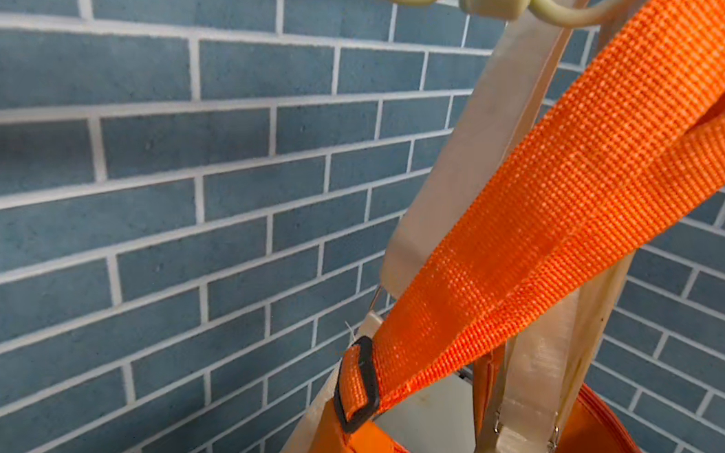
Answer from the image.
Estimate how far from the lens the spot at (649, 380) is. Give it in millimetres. 580 millimetres.
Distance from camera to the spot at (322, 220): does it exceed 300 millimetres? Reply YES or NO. YES.
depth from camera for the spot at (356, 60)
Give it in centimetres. 40.9 centimetres.
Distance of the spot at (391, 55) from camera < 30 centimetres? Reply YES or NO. NO.
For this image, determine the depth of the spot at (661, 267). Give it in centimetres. 54.3 centimetres.
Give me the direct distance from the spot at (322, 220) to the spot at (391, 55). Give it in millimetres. 159 millimetres.
